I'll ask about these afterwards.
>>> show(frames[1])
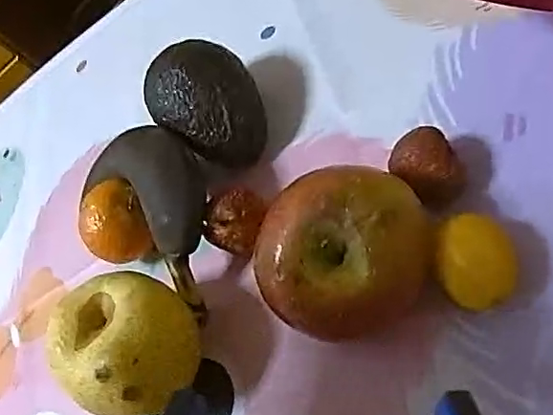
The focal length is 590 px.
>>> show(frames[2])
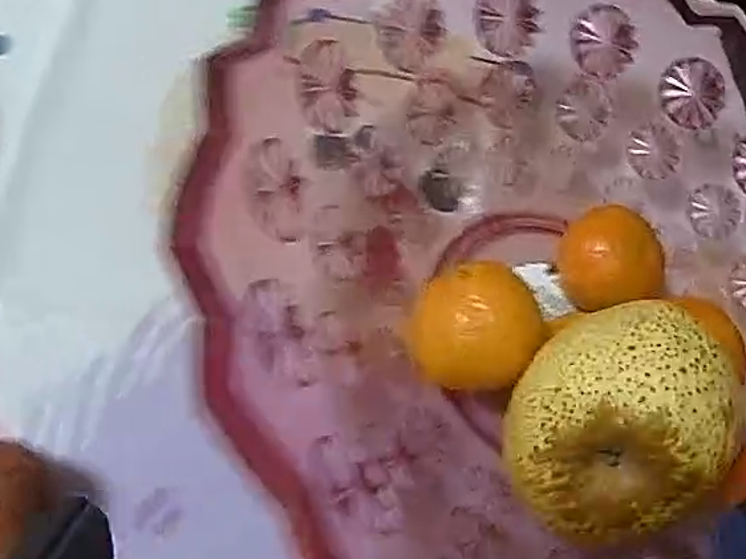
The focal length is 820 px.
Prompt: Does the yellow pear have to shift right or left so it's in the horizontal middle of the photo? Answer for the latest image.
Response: Left

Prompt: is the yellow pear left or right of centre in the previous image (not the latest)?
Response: Left

